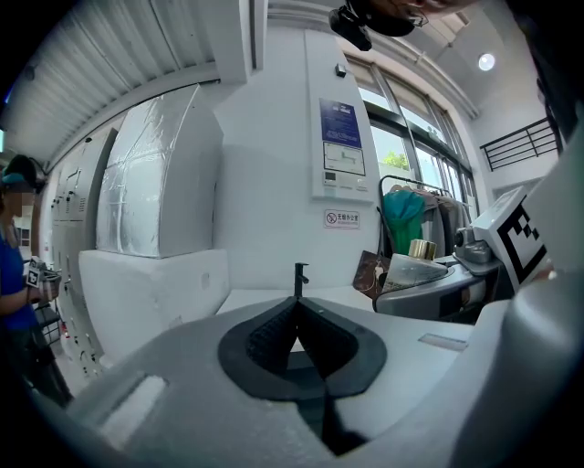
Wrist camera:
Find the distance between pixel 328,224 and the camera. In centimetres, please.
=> Approx. 80.2 centimetres
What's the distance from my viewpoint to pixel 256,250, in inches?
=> Approx. 28.6 inches
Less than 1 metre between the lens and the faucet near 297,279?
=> Yes
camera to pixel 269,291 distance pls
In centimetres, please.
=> Approx. 70.5 centimetres
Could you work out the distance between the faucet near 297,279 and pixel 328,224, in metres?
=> Approx. 0.364 metres
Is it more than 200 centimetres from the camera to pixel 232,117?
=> No
